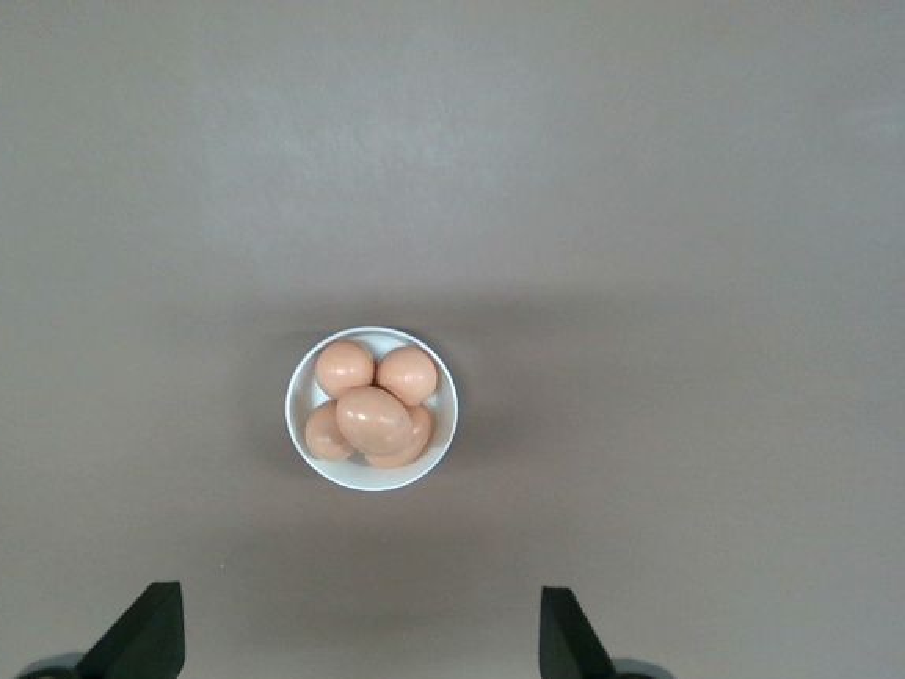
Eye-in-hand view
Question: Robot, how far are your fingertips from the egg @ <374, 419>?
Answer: 23.1 cm

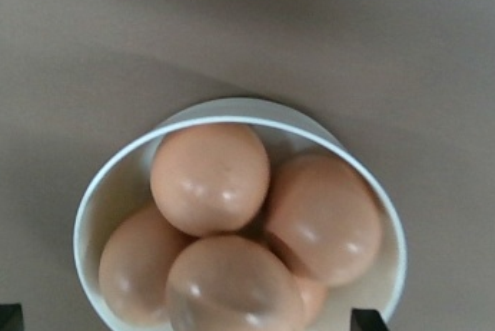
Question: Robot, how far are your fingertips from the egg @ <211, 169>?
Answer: 4.6 cm

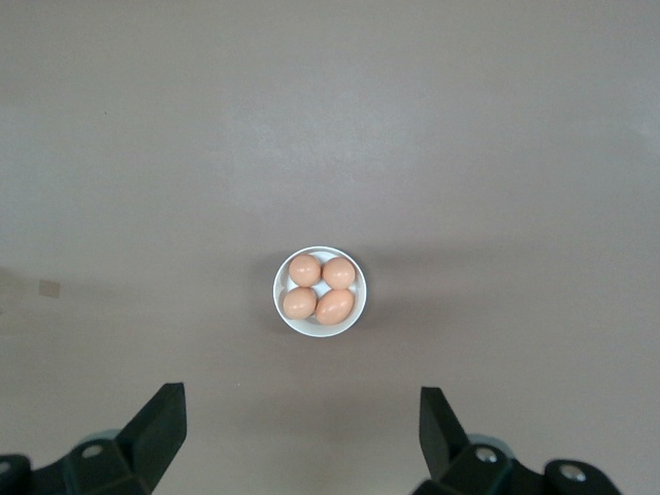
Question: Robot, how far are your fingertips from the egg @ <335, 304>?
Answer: 34.3 cm

